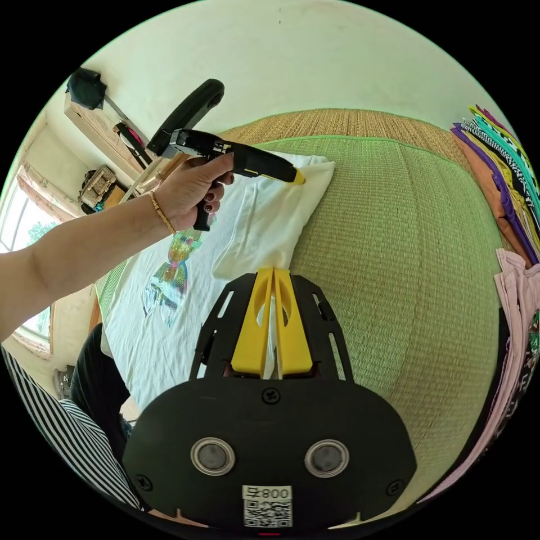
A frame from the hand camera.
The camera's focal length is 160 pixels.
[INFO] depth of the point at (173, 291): 25 centimeters
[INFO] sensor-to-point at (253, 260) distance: 21 centimeters
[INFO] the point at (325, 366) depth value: 6 centimeters
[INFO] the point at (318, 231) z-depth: 20 centimeters
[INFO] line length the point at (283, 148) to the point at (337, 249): 29 centimeters
